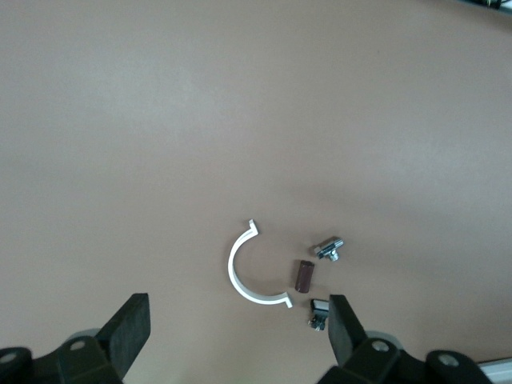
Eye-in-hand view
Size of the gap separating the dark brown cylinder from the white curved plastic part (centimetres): 2
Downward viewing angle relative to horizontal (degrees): 81
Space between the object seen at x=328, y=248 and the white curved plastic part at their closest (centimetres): 9
